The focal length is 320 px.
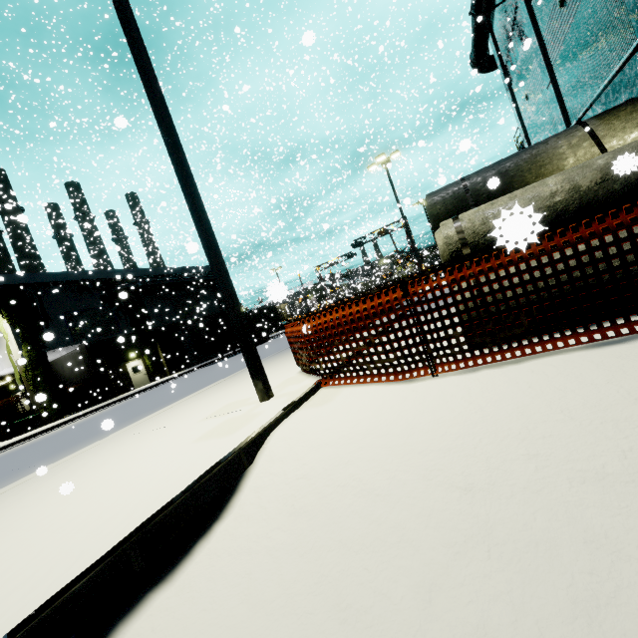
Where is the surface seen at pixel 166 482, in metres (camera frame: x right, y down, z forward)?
(-1.46, 1.58, 3.07)

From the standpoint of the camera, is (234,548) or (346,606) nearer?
(346,606)

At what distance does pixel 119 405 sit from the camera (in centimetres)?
1986

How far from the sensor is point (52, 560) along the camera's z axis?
2.35 metres

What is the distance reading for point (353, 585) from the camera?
1729 millimetres

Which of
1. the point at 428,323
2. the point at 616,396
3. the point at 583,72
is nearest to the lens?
the point at 616,396

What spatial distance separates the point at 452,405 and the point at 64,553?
3284mm

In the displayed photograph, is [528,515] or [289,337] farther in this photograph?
[289,337]

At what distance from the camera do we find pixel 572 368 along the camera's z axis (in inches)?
107

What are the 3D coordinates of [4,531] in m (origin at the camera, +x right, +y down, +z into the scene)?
(-3.33, 2.25, 3.38)

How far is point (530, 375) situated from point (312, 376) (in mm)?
3447

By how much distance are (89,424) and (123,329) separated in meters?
16.1

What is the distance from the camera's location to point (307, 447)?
3.27 meters

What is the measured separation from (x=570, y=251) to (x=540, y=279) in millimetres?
1035

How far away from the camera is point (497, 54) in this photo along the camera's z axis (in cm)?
2172

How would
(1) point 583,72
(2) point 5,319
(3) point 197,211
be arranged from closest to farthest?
(3) point 197,211
(1) point 583,72
(2) point 5,319

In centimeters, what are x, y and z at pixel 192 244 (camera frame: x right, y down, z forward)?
(-92, -54, 234)

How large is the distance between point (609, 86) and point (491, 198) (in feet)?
21.7

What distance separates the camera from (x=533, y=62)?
54.6 ft

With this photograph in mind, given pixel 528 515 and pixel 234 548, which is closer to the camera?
pixel 528 515

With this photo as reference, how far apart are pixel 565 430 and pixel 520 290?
232 cm

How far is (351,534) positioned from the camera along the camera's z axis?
200 cm

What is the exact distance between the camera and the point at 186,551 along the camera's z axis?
2.71m
